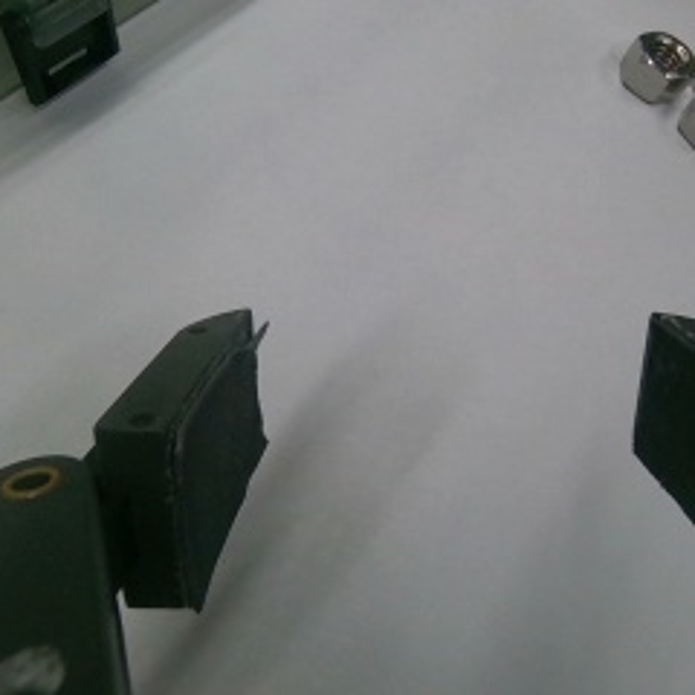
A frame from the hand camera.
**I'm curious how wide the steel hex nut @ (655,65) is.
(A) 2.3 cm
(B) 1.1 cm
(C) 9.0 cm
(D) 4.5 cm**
(A) 2.3 cm

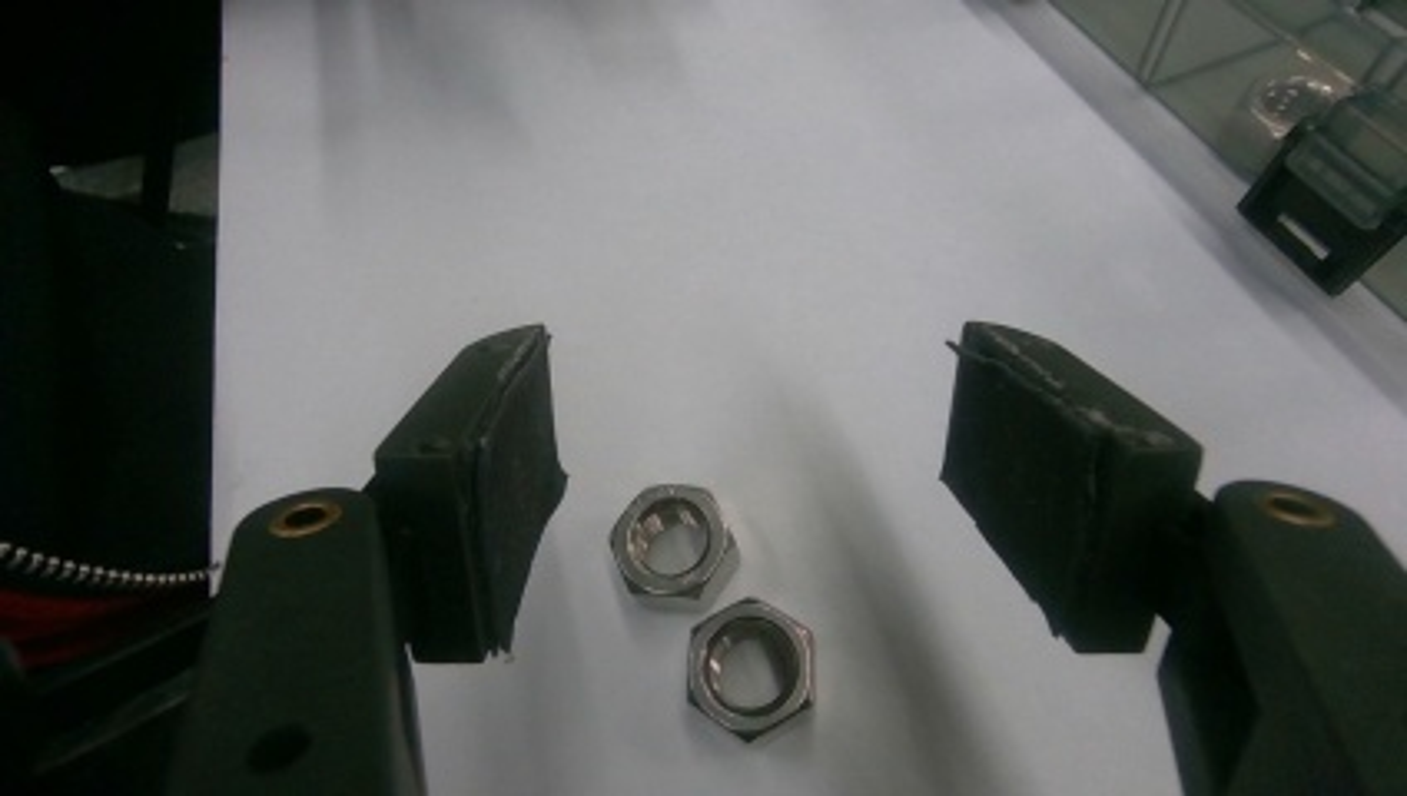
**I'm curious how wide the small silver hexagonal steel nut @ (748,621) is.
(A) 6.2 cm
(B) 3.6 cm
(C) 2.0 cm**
(C) 2.0 cm

